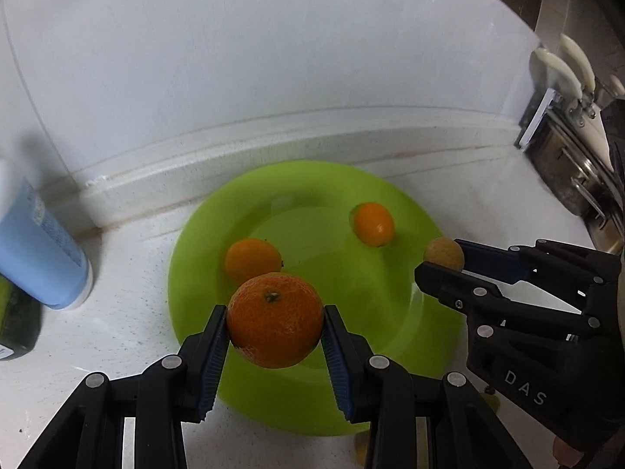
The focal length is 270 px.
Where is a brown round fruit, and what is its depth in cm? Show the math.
Location: (273, 312)
Endpoints: (226, 320), (322, 320)
Apparent size = 322 − 226 = 96 px
Physical size ≈ 3.6 cm
Distance from the camera = focal length × physical size ÷ apparent size = 270 × 3.6 ÷ 96 = 10.1 cm
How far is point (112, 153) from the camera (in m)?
0.18
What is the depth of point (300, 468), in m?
0.12
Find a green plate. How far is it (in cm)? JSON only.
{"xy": [298, 204], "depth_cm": 22.8}
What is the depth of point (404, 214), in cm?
21.4
